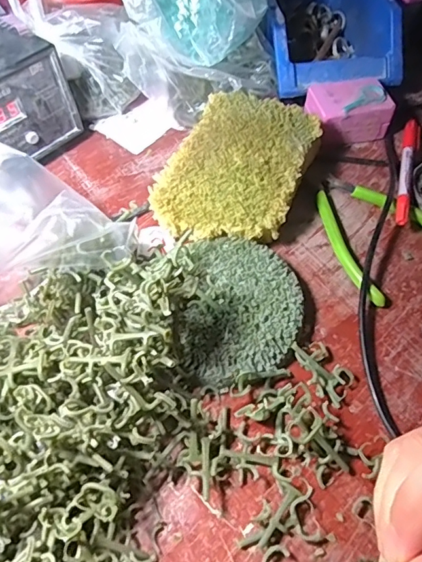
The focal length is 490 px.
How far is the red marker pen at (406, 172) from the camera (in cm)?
41.7
